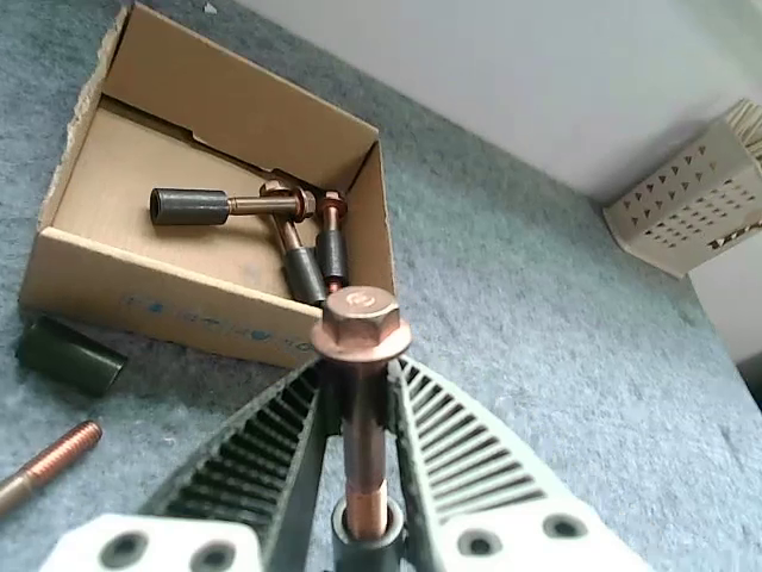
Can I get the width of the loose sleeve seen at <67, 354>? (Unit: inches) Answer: 0.8 inches.
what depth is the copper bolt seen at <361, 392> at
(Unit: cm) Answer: 11.4 centimetres.
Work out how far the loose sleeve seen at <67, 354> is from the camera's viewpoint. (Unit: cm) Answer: 19.7 centimetres.
